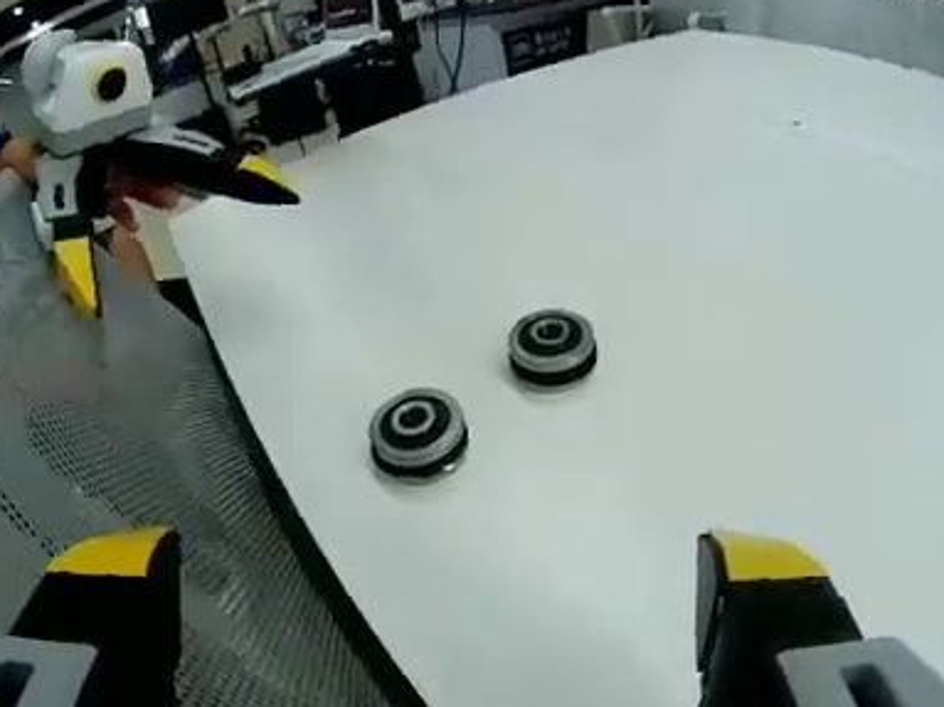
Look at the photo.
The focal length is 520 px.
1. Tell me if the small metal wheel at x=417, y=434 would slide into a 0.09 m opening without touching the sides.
yes
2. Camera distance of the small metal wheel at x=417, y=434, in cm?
21.3 cm
